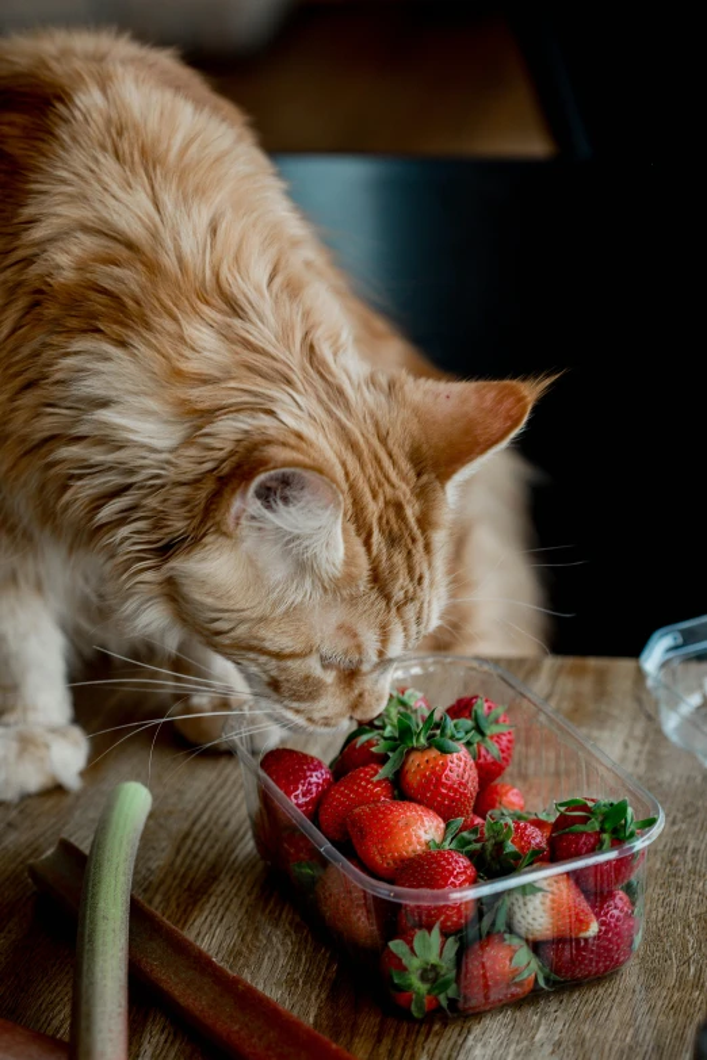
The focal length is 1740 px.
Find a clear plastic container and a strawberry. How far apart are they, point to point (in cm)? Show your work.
Clear plastic container: pixel (382, 903), depth ~ 66.4 cm
Strawberry: pixel (431, 765), depth ~ 71.3 cm
Offset in the image plane ~ 5.1 cm
Depth offset = 71.3 - 66.4 = 4.9 cm
Straight-line distance = sqrt(offset in the image plane**2 + depth offset**2) = sqrt(5.1**2 + 4.9**2) = 7.1 cm
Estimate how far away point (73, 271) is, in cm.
78.1
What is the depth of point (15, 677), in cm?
90.5
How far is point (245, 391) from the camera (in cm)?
74.8
